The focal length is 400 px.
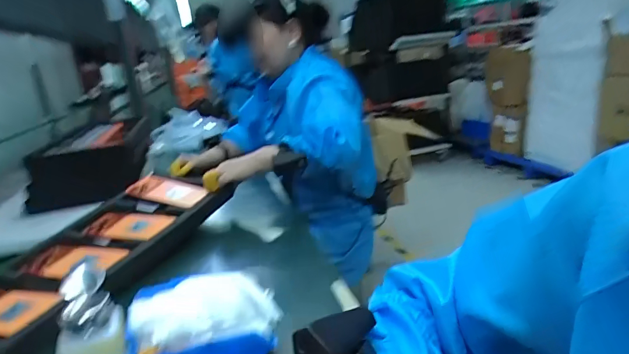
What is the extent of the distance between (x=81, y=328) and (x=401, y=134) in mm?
1377

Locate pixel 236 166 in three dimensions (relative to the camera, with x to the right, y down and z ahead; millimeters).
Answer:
(-153, -20, 783)

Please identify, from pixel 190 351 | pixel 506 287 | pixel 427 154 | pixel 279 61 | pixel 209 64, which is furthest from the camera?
pixel 427 154

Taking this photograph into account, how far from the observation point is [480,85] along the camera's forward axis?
2601 millimetres

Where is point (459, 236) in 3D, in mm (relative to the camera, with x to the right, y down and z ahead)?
(797, 328, 2182)

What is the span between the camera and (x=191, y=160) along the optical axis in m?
1.06

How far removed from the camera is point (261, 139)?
3.677 ft

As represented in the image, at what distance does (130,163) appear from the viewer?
0.92m

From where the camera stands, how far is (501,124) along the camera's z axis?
2234 millimetres

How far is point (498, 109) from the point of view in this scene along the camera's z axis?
2.17 metres

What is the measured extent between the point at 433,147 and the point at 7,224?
89.81 inches

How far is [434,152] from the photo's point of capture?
2.58 m

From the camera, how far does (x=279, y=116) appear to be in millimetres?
1012

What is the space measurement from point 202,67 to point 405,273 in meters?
1.96

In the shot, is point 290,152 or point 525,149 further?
point 525,149

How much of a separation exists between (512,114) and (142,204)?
2054 mm

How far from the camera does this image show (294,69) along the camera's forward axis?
97.2 centimetres

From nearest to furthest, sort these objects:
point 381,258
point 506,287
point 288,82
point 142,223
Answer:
point 506,287
point 142,223
point 288,82
point 381,258

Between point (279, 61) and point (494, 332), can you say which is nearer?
point (494, 332)

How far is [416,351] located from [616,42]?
6.009 feet

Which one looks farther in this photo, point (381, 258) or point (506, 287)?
point (381, 258)

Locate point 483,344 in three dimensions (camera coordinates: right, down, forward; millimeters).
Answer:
(130, 129, 306)

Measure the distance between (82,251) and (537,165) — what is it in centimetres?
246.5
